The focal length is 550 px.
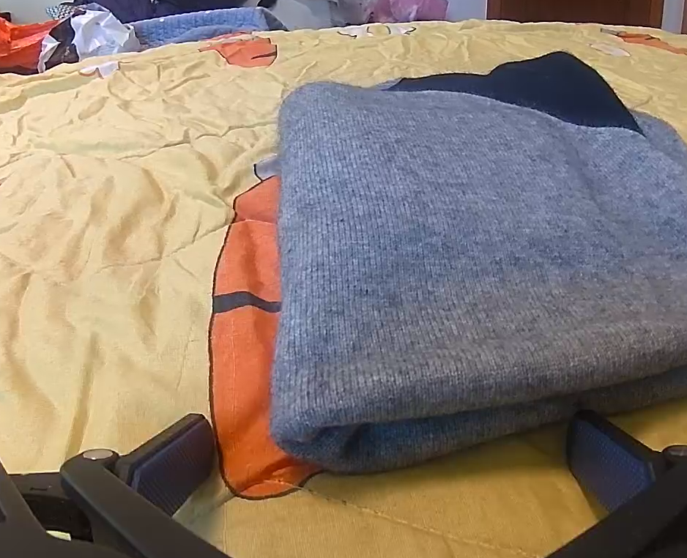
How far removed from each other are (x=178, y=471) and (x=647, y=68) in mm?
619

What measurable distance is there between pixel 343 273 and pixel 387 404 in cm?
4.5

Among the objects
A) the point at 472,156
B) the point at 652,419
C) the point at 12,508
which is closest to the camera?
the point at 12,508

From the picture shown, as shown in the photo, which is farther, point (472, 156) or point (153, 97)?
point (153, 97)

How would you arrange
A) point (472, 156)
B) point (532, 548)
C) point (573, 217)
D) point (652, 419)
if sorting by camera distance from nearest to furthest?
point (532, 548) → point (652, 419) → point (573, 217) → point (472, 156)

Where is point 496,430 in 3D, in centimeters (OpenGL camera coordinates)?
(3.9, -4.0, -13.5)

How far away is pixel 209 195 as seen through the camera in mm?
268

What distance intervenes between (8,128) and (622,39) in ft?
2.554

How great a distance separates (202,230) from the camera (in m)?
0.245

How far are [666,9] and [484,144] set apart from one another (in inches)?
105.68

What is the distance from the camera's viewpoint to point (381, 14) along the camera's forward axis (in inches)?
76.70

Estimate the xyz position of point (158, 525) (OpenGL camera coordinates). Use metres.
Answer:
(-0.028, -0.036, -0.072)

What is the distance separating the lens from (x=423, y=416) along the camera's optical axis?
12.8 cm

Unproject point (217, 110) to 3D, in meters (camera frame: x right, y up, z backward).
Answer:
(-0.097, 0.128, -0.398)

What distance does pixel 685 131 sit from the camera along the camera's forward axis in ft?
1.100

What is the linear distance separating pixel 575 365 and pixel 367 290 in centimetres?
6.1

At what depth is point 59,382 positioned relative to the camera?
0.166 m

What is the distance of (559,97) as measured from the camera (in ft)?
0.876

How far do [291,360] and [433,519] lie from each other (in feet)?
0.177

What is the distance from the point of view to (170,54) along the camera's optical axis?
2.031 ft

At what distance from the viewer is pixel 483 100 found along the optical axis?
0.875ft

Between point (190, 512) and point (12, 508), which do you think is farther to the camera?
point (190, 512)

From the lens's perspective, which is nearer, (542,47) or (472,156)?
(472,156)
